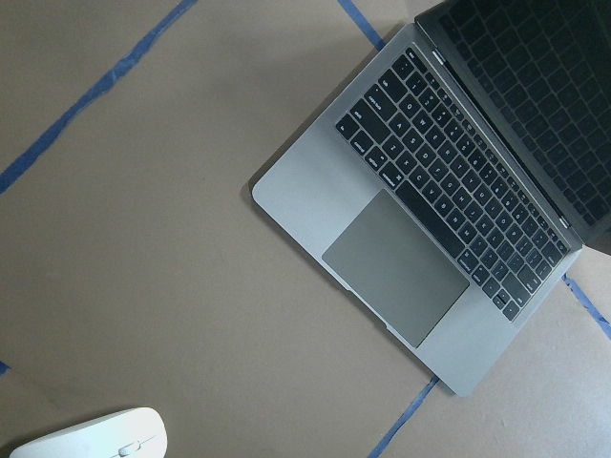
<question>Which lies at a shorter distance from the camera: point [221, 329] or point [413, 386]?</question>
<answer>Point [221, 329]</answer>
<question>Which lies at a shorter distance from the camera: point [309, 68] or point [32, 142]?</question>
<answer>Point [32, 142]</answer>
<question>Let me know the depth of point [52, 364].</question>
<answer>Approx. 337 mm</answer>
